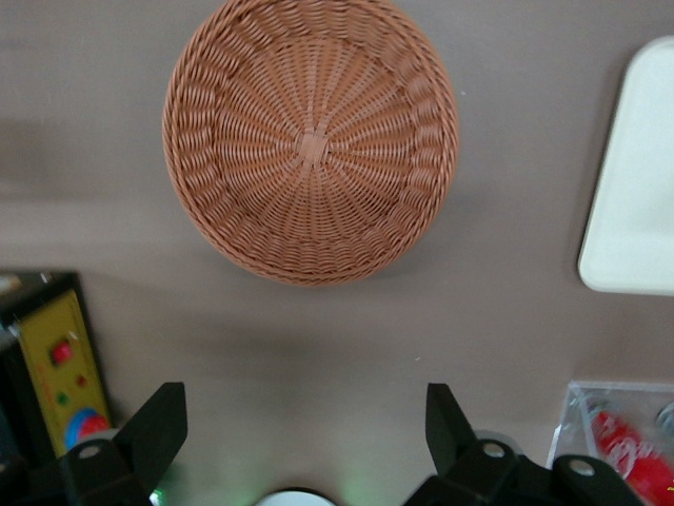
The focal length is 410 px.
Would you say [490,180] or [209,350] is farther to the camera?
[209,350]

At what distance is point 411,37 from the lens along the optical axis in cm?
36.7

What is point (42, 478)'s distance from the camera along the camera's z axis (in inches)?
4.01

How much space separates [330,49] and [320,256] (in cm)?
21.8

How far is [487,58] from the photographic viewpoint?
41.5 cm

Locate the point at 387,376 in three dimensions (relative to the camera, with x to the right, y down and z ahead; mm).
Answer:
(64, 160, 554)

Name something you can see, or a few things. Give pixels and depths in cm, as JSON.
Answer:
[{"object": "basket", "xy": [312, 143], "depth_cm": 44.6}, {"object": "tray", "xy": [632, 211], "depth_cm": 45.8}]

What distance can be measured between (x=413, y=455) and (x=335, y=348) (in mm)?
212

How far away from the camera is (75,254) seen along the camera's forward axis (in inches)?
20.45

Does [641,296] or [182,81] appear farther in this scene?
[641,296]

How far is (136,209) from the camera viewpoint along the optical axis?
49.4 cm

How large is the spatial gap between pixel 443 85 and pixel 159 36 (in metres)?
0.300

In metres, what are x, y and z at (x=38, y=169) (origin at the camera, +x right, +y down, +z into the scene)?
(-0.360, -0.107, 0.484)

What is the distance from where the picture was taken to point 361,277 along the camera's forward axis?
444mm

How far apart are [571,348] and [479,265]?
6.75 inches

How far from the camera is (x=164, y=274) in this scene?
20.54 inches

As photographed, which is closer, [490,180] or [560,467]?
[560,467]

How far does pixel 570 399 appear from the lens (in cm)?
54.5
